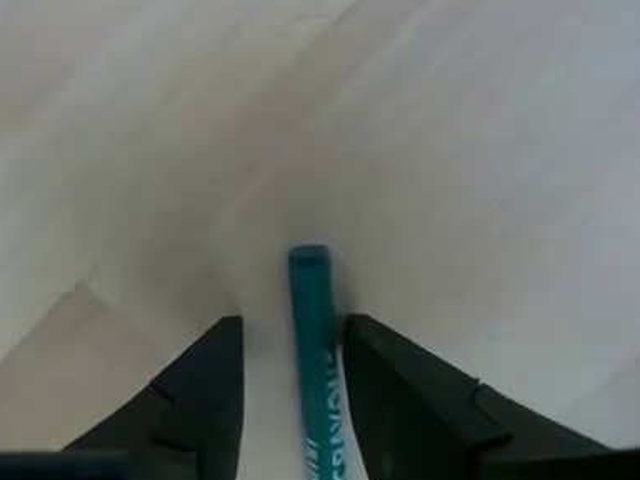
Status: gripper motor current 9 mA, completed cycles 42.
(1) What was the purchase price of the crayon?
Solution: The purchase price of the crayon cannot be determined from the photograph.
(2) Camera distance of the teal-green crayon at pixel [310, 382]? Round it. Answer in a sentence.
Solution: That's 11 cm.
(3) Hey, which is nearer the camera, the spot at [137, 409] or the spot at [2, 299]? Tell me briefly.
Solution: The spot at [137, 409], it seems.
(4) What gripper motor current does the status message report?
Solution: The status message reports a gripper motor current of 9 mA.
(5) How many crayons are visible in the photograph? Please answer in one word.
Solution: One
(6) Guess how far the spot at [497, 169] is from the lens. Round it. Answer in a sentence.
Solution: The depth is 11 cm.
(7) Which object has the greater depth, the spot at [275, 60] or the spot at [572, 362]? Tell me briefly.
Solution: The spot at [572, 362].
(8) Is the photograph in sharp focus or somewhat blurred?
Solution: The photograph is somewhat blurred.
